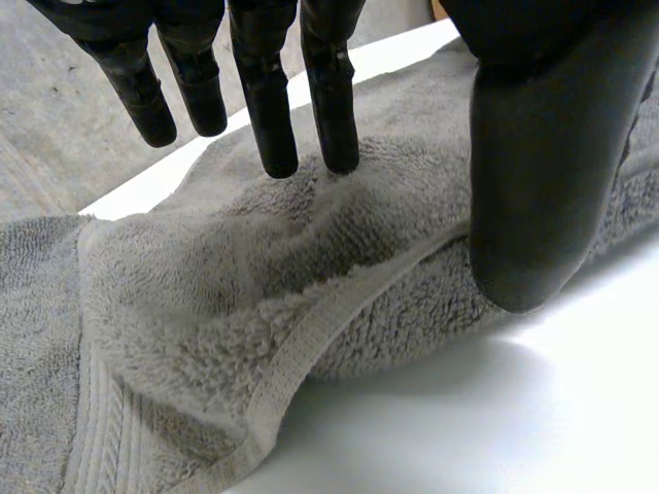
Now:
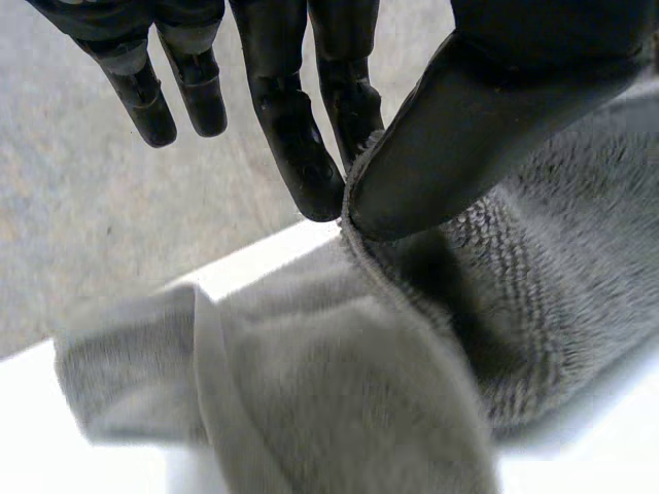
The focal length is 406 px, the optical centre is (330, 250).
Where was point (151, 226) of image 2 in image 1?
out of view
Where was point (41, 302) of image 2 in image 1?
out of view
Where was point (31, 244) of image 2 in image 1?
out of view
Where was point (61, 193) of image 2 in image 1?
out of view
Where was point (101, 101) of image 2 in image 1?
out of view
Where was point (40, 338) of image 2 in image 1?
out of view
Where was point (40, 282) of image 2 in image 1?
out of view
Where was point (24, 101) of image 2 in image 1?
out of view
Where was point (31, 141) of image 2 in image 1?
out of view
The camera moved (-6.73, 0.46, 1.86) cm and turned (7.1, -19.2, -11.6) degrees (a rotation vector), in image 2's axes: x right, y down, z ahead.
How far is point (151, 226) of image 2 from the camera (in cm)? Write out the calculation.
In image 1: out of view, so can't triangulate
Estimated depth ~ 57.0 cm
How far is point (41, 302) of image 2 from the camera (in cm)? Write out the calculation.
In image 1: out of view, so can't triangulate
Estimated depth ~ 51.7 cm
